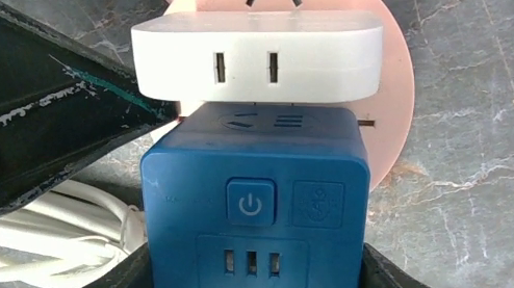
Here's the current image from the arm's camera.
Query: If a finger tracing straight across the picture must touch the socket at 391,86 before the blue cube plug at 256,242, does it start from the left or right?
A. left
B. right
Result: B
Query: If this photo were mirrored horizontally, would the white adapter at 256,54 appear to the left or right of the socket at 391,86?
A. left
B. right
Result: B
Query: Would the socket at 391,86 take up more of the picture if it were relocated to the white adapter at 256,54's position?
A. yes
B. no
Result: A
Query: Were the photo printed and hung upside down on a wall, which of the white adapter at 256,54 or the blue cube plug at 256,242 would be seen nearer the ceiling?
A. the white adapter
B. the blue cube plug
Result: B
